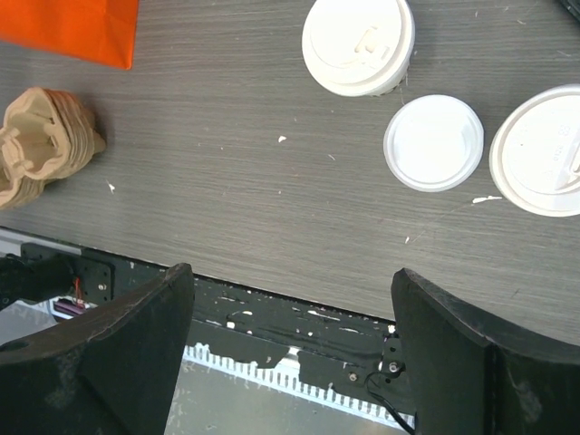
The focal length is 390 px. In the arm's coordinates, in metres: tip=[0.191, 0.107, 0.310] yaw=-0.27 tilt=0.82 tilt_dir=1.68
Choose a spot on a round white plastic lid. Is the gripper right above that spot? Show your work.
Round white plastic lid: pixel (359, 31)
Spot straight below the gripper: (397, 205)
Error right in the image ≈ -0.016 m
Error up in the image ≈ 0.145 m
Image right, in the arm's axes = (cos(yaw), sin(yaw)) = (cos(-0.27), sin(-0.27)) = (0.964, -0.267)
Image up, in the arm's axes = (-sin(yaw), cos(yaw)) = (0.267, 0.964)
Move = error right · image right + error up · image up = -0.016 · (0.964, -0.267) + 0.145 · (0.267, 0.964) = (0.023, 0.144) m
Target = tip + move = (0.191, 0.107) + (0.023, 0.144) = (0.214, 0.251) m
Length of the move = √(0.023² + 0.144²) = 0.146 m
Lined up (within 0.02 m)? 0.146 ≥ 0.02, so no
